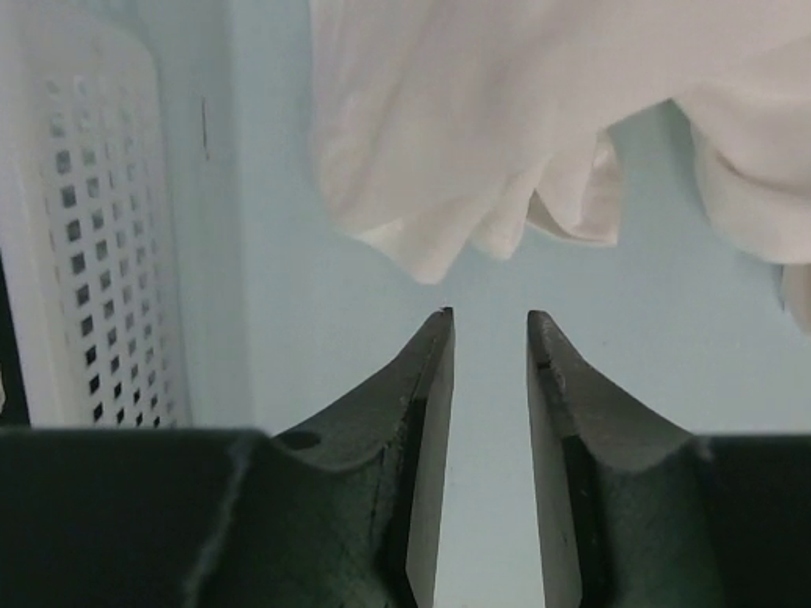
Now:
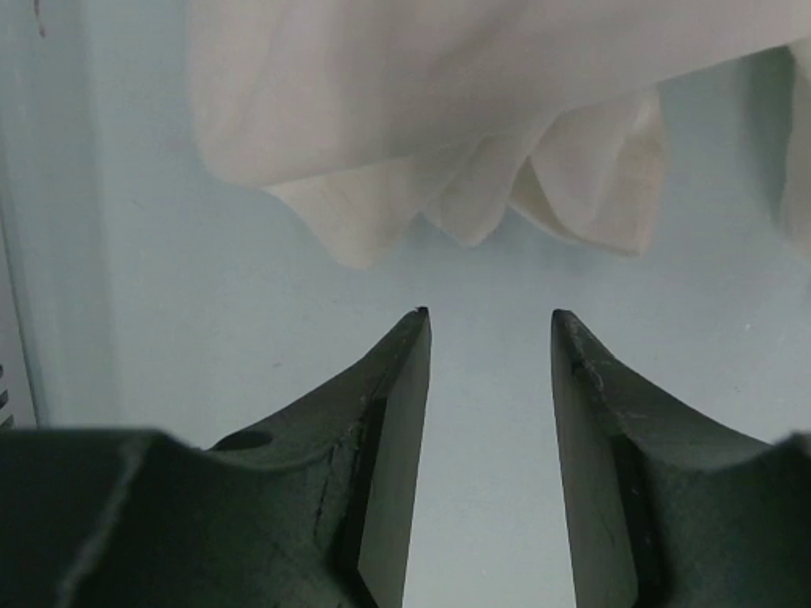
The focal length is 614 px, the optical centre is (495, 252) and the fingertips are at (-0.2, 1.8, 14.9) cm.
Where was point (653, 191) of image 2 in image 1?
[616, 202]
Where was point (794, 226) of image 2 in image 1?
[707, 209]
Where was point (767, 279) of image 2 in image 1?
[706, 254]
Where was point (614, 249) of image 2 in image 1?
[597, 244]
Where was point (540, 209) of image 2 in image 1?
[548, 223]
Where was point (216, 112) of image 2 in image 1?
[338, 187]
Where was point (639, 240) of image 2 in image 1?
[611, 235]
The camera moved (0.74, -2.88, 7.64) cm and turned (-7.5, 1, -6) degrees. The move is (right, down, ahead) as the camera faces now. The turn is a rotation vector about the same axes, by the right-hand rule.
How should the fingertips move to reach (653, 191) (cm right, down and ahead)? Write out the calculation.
In image 1: (616, 202)
Lens distortion: small
With the camera's turn undone = (616, 202) rotated by (7.5, -1, 6) degrees = (616, 133)
Disparity in y = 133 - 191 = -58 px
Pixels from centre = 133 - 252 = -119 px
Depth = (focal length * move down - pixels from centre * move ahead) / disparity = (614 * (-2.88) - (-119) * 7.64) / (-58) = (-1768.32 - (-909.16)) / (-58) = -859.16 / (-58) = 14.8 cm
Right of the camera = (x - centre x) * depth / focal length = (653 - 495) * 14.8 / 614 = 3.8 cm
Down from the camera = (y - centre y) * depth / focal length = (191 - 252) * 14.8 / 614 = -1.5 cm
From the fingertips = (right, down, depth) - fingertips = (3.8, -1.5, 14.8) - (-0.2, 1.8, 14.9) = (4.0, -3.3, -0.1) cm
Between the fingers? no
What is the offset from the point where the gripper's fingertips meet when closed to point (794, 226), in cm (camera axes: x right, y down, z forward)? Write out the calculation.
In image 1: (707, 209)
Lens distortion: small
With the camera's turn undone = (707, 209) rotated by (7.5, -1, 6) degrees = (706, 150)
Disparity in x = 706 - 794 = -88 px
Pixels from centre = 706 - 495 = 211 px
Depth = (focal length * move right - pixels from centre * move ahead) / disparity = (614 * 0.74 - 211 * 7.64) / (-88) = (454.36 - 1612.04) / (-88) = -1157.68 / (-88) = 13.2 cm
Right of the camera = (x - centre x) * depth / focal length = (794 - 495) * 13.2 / 614 = 6.4 cm
Down from the camera = (y - centre y) * depth / focal length = (226 - 252) * 13.2 / 614 = -0.6 cm
From the fingertips = (right, down, depth) - fingertips = (6.4, -0.6, 13.2) - (-0.2, 1.8, 14.9) = (6.6, -2.4, -1.7) cm
Between the fingers? no
